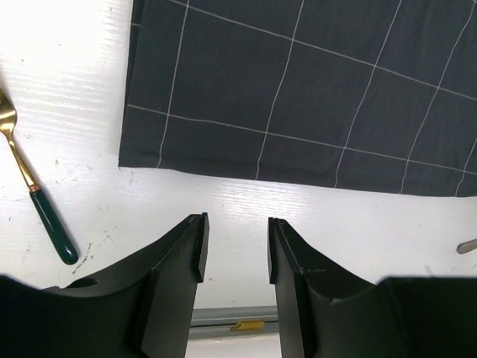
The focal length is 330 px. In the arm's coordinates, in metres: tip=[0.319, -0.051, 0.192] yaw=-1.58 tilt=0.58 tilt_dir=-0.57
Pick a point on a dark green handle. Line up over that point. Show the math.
Dark green handle: at (62, 243)
Where the gripper would land: (180, 134)
Offset right in the image ≈ -0.118 m
Offset up in the image ≈ -0.096 m
Image right, in the arm's axes = (cos(yaw), sin(yaw)) = (cos(-1.58), sin(-1.58)) = (-0.009, -1.000)
Image up, in the arm's axes = (-sin(yaw), cos(yaw)) = (1.000, -0.009)
Move = offset right × image right + offset up × image up = -0.118 × (-0.009, -1.000) + (-0.096) × (1.000, -0.009) = (-0.095, 0.119) m
New position = tip + move = (0.319, -0.051) + (-0.095, 0.119) = (0.224, 0.068) m
Length of the move = √((-0.095)² + 0.119²) = 0.152 m
Lined up before the move (within 0.02 m)? 0.152 ≥ 0.02, so no
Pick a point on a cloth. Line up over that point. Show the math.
Cloth: at (369, 86)
Where the gripper would land: (180, 134)
Offset right in the image ≈ 0.198 m
Offset up in the image ≈ 0.037 m
Image right, in the arm's axes = (cos(yaw), sin(yaw)) = (cos(-1.58), sin(-1.58)) = (-0.009, -1.000)
Image up, in the arm's axes = (-sin(yaw), cos(yaw)) = (1.000, -0.009)
Move = offset right × image right + offset up × image up = 0.198 × (-0.009, -1.000) + 0.037 × (1.000, -0.009) = (0.035, -0.198) m
New position = tip + move = (0.319, -0.051) + (0.035, -0.198) = (0.354, -0.249) m
Length of the move = √(0.035² + (-0.198)²) = 0.201 m
Lined up before the move (within 0.02 m)? 0.201 ≥ 0.02, so no
